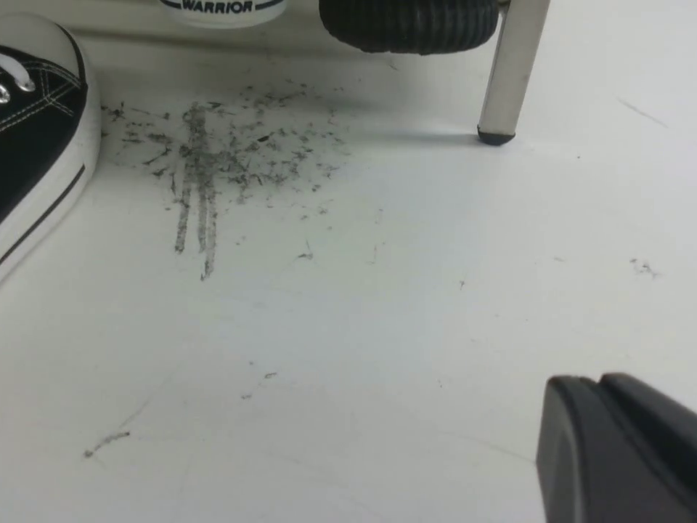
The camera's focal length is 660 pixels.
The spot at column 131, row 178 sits 34.1 centimetres from the camera.
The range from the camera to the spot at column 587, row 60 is 48.2 centimetres.
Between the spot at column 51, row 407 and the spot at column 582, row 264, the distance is 24.2 centimetres.
